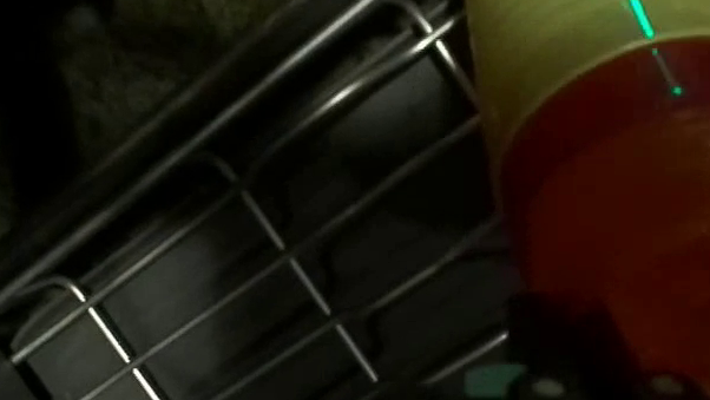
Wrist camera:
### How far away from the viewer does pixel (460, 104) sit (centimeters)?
30.3 cm

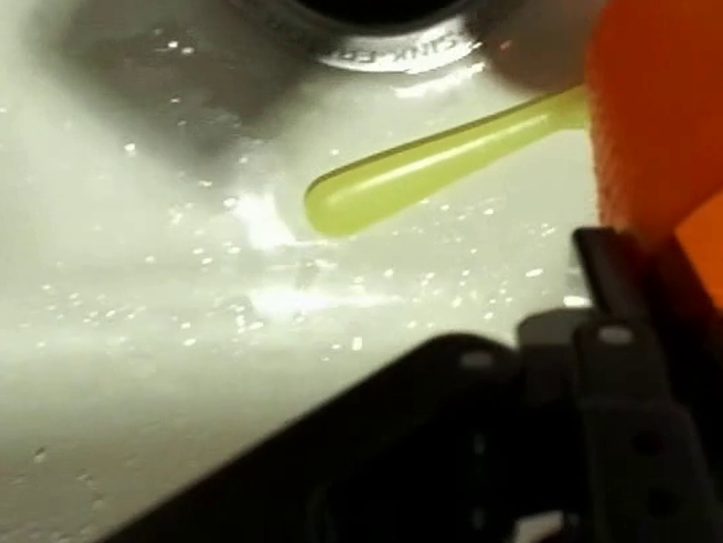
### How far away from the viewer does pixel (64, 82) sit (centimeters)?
30.6 cm

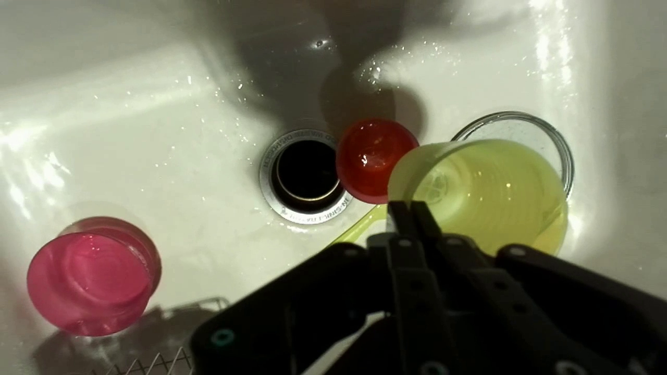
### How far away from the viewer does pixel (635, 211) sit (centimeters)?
40.9 cm

